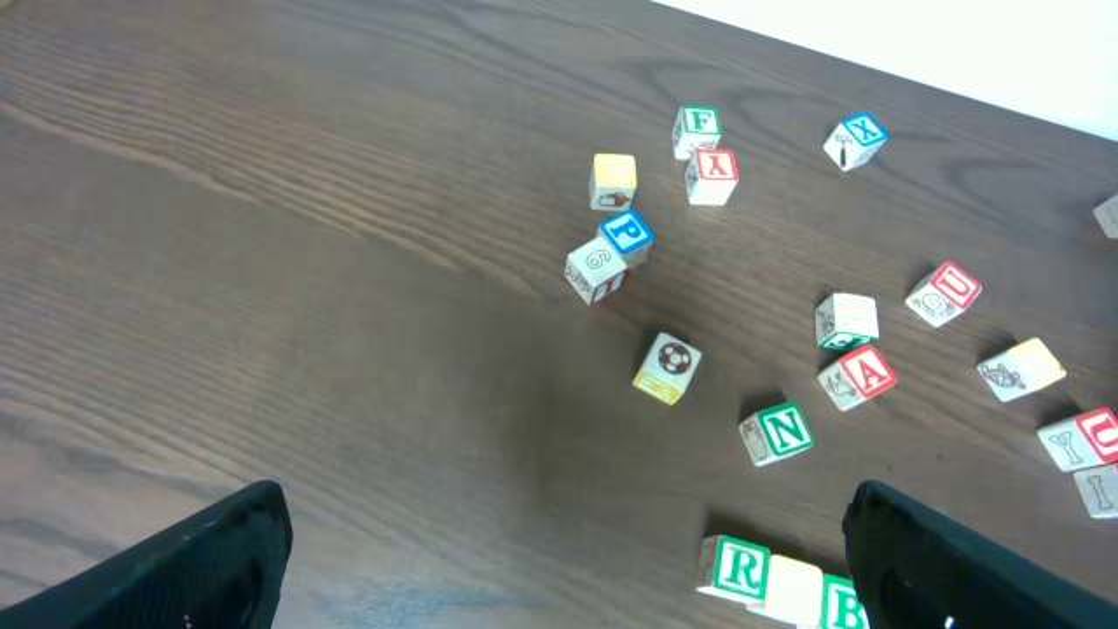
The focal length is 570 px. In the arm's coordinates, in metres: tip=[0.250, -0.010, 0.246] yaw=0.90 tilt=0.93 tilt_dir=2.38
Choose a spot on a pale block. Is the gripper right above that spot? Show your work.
Pale block: pixel (596, 268)
Going straight down, the gripper lands at: (509, 575)
Gap right in the picture ≈ 0.049 m
Gap up in the picture ≈ 0.187 m
Picture right, in the arm's axes = (cos(yaw), sin(yaw)) = (cos(0.90), sin(0.90)) = (0.622, 0.783)
Picture up, in the arm's axes = (-sin(yaw), cos(yaw)) = (-0.783, 0.622)
Move = gap right × picture right + gap up × picture up = 0.049 × (0.622, 0.783) + 0.187 × (-0.783, 0.622) = (-0.116, 0.155) m
Goal = tip + move = (0.250, -0.010) + (-0.116, 0.155) = (0.134, 0.145) m
Length of the move = √((-0.116)² + 0.155²) = 0.194 m
Lined up (within 0.02 m)? 0.194 ≥ 0.02, so no
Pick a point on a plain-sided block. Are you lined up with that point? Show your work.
Plain-sided block: pixel (1022, 369)
Going straight down, the gripper lands at: (509, 575)
Gap right in the picture ≈ 0.337 m
Gap up in the picture ≈ 0.126 m
Picture right, in the arm's axes = (cos(yaw), sin(yaw)) = (cos(0.90), sin(0.90)) = (0.622, 0.783)
Picture up, in the arm's axes = (-sin(yaw), cos(yaw)) = (-0.783, 0.622)
Move = gap right × picture right + gap up × picture up = 0.337 × (0.622, 0.783) + 0.126 × (-0.783, 0.622) = (0.111, 0.342) m
Goal = tip + move = (0.250, -0.010) + (0.111, 0.342) = (0.361, 0.332) m
Length of the move = √(0.111² + 0.342²) = 0.360 m
Lined up (within 0.02 m)? 0.360 ≥ 0.02, so no
